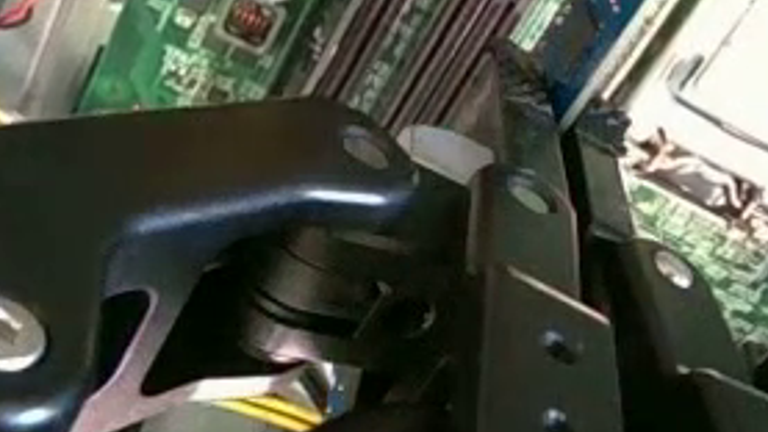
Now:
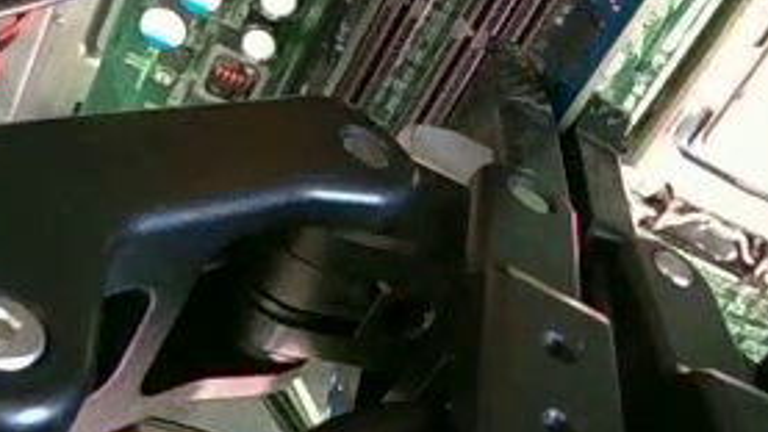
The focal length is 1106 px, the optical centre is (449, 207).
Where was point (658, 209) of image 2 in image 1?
[651, 152]
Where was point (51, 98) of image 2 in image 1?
[75, 41]
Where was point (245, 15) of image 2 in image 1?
out of view
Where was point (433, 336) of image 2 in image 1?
on the gripper
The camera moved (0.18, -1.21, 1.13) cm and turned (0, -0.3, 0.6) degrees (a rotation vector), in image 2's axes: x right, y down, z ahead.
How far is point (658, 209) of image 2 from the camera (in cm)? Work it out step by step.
In image 1: (651, 152)
Lens distortion: small
Without the rotation = (651, 152) rotated by (0, 0.3, -0.6) degrees = (656, 150)
Parallax in y = 150 - 209 = -59 px
Pixels from centre = 150 - 207 = -57 px
Depth = (focal length · move down - pixels from centre · move ahead) / parallax = (1106 · (-1.21) - (-57) · 1.13) / (-59) = (-1338.26 - (-64.41)) / (-59) = -1273.85 / (-59) = 21.6 cm
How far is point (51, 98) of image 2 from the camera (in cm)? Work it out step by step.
In image 1: (75, 41)
Lens distortion: small
Without the rotation = (75, 41) rotated by (0, 0.3, -0.6) degrees = (80, 45)
Parallax in y = 45 - 98 = -53 px
Pixels from centre = 45 - 207 = -162 px
Depth = (focal length · move down - pixels from centre · move ahead) / parallax = (1106 · (-1.21) - (-162) · 1.13) / (-53) = (-1338.26 - (-183.06)) / (-53) = -1155.2 / (-53) = 21.8 cm
